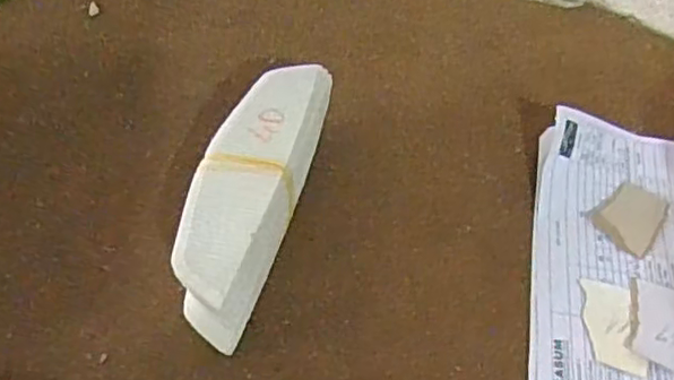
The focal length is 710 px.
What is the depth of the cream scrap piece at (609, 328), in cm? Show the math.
Opposite edges: (579, 279), (645, 376)
Physical size ≈ 6.7 cm
Size in the image = √((645 - 579)² + (376 - 279)²) = 117 px
Distance = focal length · physical size / size in the image = 710 · 6.7 / 117 = 40.7 cm
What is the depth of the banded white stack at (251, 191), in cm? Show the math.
Opposite edges: (314, 63), (206, 342)
Physical size ≈ 17.6 cm
Size in the image = √((314 - 206)² + (342 - 63)²) = 299 px
Distance = focal length · physical size / size in the image = 710 · 17.6 / 299 = 41.8 cm
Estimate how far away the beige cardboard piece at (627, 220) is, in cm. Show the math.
Opposite edges: (586, 213), (652, 246)
Physical size ≈ 4.7 cm
Size in the image = √((652 - 586)² + (246 - 213)²) = 74 px
Distance = focal length · physical size / size in the image = 710 · 4.7 / 74 = 45.1 cm
